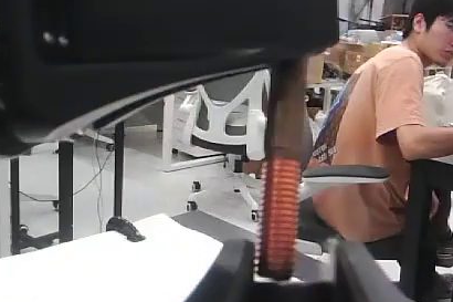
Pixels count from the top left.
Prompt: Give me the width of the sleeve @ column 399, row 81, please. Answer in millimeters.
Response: 127 millimeters.

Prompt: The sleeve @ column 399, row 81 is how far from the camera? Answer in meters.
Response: 1.478 meters.

